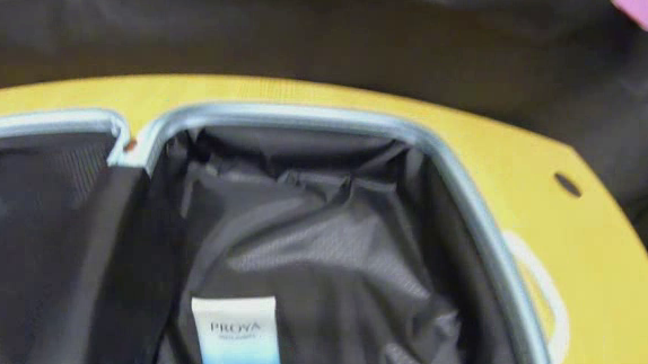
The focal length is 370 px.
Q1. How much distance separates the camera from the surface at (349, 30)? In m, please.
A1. approximately 0.400 metres

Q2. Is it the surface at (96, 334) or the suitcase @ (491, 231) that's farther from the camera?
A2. the suitcase @ (491, 231)

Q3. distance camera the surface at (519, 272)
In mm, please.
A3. approximately 177 millimetres

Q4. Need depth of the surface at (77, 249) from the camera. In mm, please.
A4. approximately 132 millimetres

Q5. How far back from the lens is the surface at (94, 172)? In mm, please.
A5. approximately 199 millimetres

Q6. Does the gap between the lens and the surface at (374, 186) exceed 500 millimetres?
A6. no

